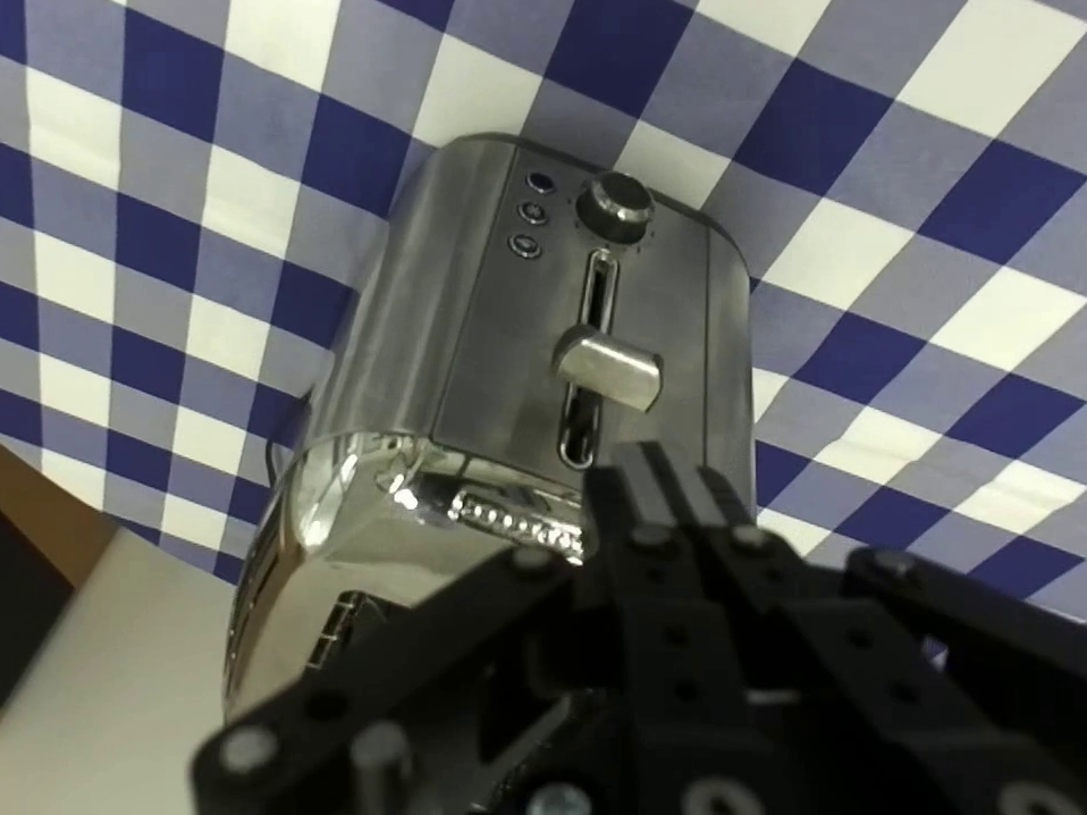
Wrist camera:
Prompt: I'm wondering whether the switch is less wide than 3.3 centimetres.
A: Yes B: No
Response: A

